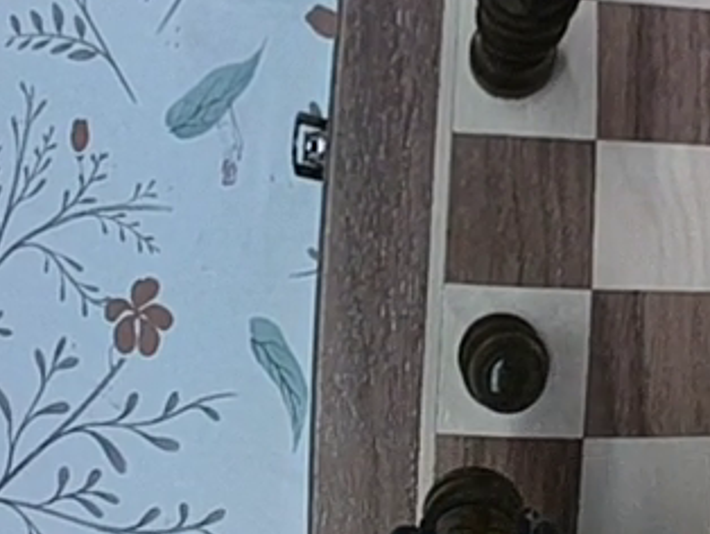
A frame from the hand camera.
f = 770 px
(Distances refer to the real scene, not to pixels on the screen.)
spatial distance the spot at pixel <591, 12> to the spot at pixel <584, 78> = 15 mm
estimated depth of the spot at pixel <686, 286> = 147 mm
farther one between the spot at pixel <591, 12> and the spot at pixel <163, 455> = the spot at pixel <163, 455>
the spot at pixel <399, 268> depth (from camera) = 155 mm
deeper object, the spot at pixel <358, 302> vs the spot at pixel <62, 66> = the spot at pixel <62, 66>
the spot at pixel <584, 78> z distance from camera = 150 mm
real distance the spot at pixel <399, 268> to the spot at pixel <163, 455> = 80 mm
